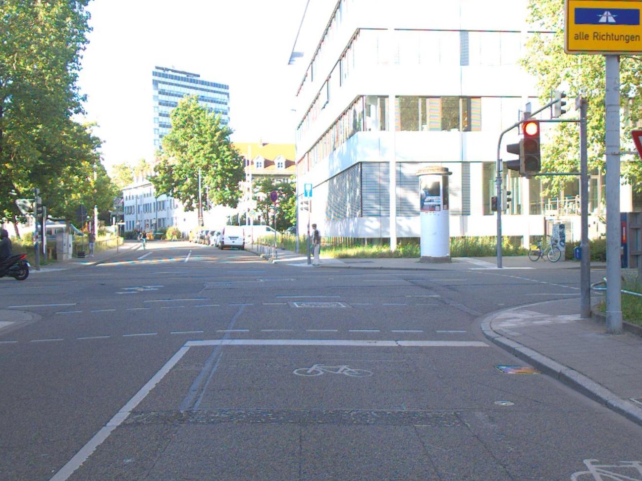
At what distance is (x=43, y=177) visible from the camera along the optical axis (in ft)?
155

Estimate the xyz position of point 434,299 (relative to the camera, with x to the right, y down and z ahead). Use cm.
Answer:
(257, 127, 1809)

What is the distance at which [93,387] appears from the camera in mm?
8348

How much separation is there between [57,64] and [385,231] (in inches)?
847

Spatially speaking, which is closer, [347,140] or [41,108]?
[41,108]

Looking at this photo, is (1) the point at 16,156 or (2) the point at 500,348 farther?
(1) the point at 16,156

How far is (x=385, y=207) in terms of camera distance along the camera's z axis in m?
47.2

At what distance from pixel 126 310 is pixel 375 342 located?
7.03m

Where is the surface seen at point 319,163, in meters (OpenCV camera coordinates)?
(-0.10, -6.66, 71.78)

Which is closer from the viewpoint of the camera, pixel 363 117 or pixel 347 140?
pixel 363 117

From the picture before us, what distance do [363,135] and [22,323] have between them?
110 ft

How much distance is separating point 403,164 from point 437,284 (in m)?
25.7

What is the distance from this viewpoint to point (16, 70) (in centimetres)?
3327

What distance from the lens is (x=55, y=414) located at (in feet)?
23.5

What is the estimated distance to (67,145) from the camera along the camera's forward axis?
44704mm

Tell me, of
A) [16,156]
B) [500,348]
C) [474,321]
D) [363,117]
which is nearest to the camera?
[500,348]

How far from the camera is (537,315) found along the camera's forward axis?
46.8 feet

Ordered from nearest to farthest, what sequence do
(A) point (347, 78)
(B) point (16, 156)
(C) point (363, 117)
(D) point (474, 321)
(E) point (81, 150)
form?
(D) point (474, 321) → (B) point (16, 156) → (E) point (81, 150) → (C) point (363, 117) → (A) point (347, 78)

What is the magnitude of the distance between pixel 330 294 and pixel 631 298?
8.02 m

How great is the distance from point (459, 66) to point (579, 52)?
37497 millimetres

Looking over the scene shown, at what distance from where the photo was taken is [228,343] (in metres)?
11.2

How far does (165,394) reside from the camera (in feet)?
25.5

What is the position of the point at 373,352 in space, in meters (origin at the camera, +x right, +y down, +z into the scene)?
(0.68, 1.39, 10.45)
